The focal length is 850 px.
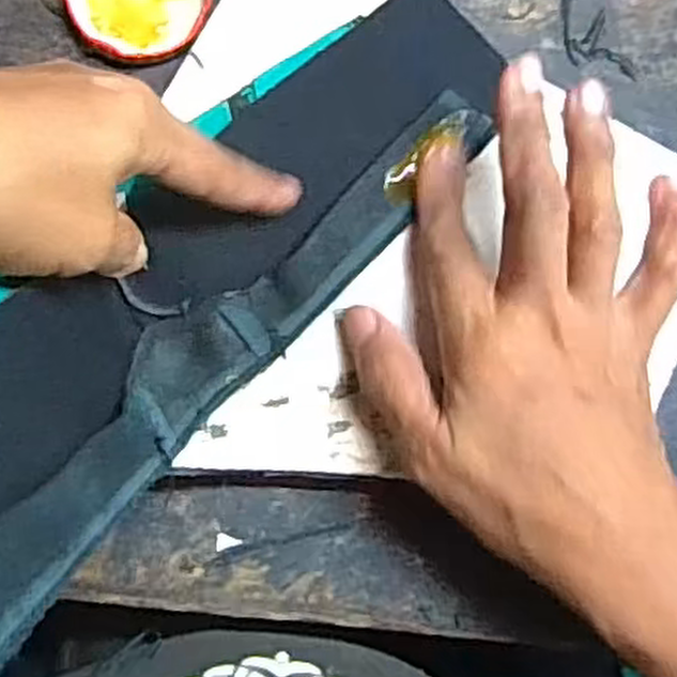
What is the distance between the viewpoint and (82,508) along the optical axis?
0.741 ft

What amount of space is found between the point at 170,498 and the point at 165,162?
13.8 centimetres

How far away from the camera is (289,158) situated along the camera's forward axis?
31.1cm

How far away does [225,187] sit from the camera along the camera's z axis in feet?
0.896

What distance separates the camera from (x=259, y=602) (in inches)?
12.76

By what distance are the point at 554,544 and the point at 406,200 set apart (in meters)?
0.129

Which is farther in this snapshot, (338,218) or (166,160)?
(338,218)

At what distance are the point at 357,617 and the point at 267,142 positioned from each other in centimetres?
18.2

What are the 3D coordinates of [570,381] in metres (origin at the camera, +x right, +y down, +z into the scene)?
(0.073, 0.013, 0.290)

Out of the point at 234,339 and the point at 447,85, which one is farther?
the point at 447,85

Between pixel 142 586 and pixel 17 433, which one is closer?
pixel 17 433

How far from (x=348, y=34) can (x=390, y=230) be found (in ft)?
0.255

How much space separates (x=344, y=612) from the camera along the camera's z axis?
33.2cm

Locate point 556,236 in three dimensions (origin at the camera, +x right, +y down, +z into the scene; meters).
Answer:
(0.069, -0.034, 0.285)

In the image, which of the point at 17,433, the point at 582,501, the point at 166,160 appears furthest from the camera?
the point at 582,501

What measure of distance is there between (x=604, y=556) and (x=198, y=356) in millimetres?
144

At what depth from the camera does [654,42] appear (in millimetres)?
387

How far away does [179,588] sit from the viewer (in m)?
0.317

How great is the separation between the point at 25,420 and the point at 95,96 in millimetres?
89

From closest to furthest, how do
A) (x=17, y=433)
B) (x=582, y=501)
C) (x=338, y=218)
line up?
(x=17, y=433), (x=582, y=501), (x=338, y=218)

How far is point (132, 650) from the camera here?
0.327m

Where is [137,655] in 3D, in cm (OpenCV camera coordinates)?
(-7.8, 12.0, 32.4)

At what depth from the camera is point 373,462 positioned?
1.038 feet
